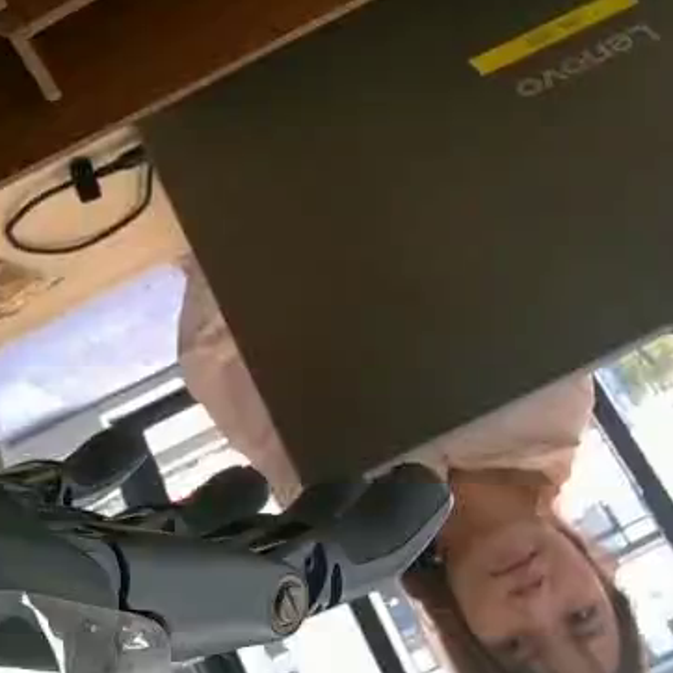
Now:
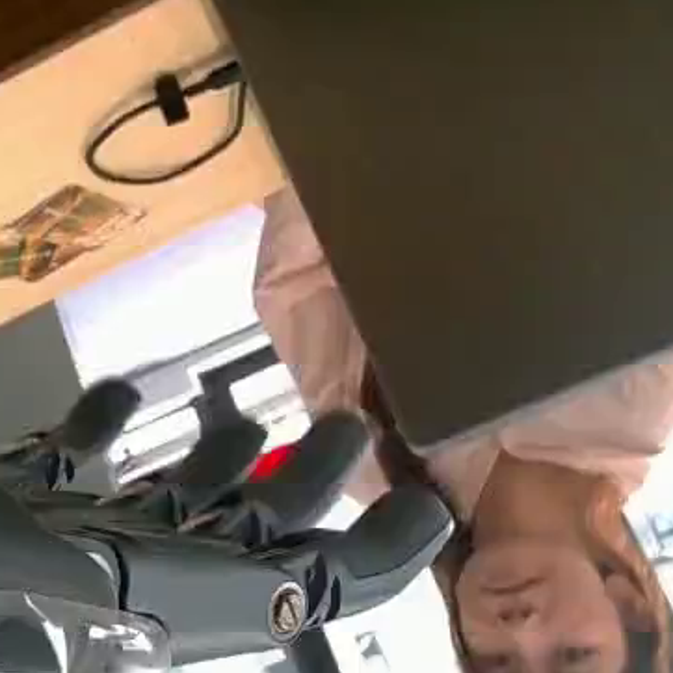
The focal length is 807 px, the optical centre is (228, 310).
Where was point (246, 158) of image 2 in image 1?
[155, 226]
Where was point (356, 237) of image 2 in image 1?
[257, 315]
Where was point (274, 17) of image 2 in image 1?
[178, 116]
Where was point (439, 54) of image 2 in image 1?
[322, 153]
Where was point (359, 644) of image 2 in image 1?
out of view
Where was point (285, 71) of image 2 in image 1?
[190, 166]
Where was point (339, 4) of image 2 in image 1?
[235, 105]
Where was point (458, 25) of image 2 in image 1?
[337, 126]
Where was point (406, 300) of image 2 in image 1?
[301, 370]
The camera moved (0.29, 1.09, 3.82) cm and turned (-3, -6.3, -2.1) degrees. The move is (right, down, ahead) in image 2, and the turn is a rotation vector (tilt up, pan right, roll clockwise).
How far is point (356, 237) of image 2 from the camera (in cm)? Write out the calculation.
In image 1: (257, 315)
Lens distortion: small
Without the rotation = (257, 315) rotated by (3, 6.3, 2.1) degrees = (347, 275)
Parallax in y = 275 − 237 = 38 px
Pixels from centre = 275 − 310 = -35 px
Depth = (focal length × move down − pixels from centre × move ahead) ÷ parallax = (807 × 1.09 − (-35) × 3.82) ÷ 38 = (879.63 − (-133.7)) ÷ 38 = 1013.33 ÷ 38 = 26.7 cm
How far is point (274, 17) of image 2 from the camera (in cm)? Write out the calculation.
In image 1: (178, 116)
Lens distortion: small
Without the rotation = (178, 116) rotated by (3, 6.3, 2.1) degrees = (275, 71)
Parallax in y = 71 − 17 = 54 px
Pixels from centre = 71 − 310 = -239 px
Depth = (focal length × move down − pixels from centre × move ahead) ÷ parallax = (807 × 1.09 − (-239) × 3.82) ÷ 54 = (879.63 − (-912.98)) ÷ 54 = 1792.61 ÷ 54 = 33.2 cm
